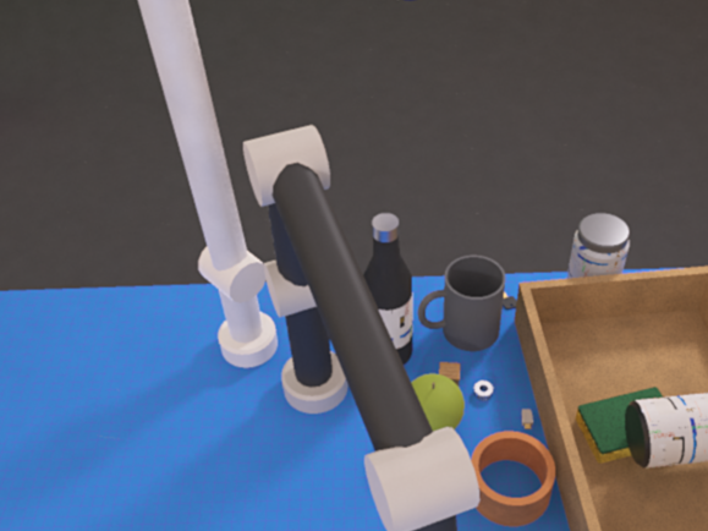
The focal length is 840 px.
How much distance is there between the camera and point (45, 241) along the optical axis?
8.232ft

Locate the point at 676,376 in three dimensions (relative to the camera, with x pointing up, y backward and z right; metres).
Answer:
(-0.140, -1.052, 0.408)

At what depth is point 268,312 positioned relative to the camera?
45.96 inches

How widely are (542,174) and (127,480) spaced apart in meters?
1.905

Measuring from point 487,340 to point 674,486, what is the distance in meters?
0.284

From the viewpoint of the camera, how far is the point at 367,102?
292.6 centimetres

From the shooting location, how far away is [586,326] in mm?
1117

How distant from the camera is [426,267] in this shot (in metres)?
2.355

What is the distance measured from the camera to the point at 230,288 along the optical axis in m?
0.985

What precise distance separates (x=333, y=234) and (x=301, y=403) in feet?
1.189

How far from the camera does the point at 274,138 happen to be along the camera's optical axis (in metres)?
0.782

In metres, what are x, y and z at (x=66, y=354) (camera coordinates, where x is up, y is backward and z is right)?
(-0.119, -1.134, -0.385)

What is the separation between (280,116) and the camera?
289.0 cm

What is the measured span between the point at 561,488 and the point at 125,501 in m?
0.500
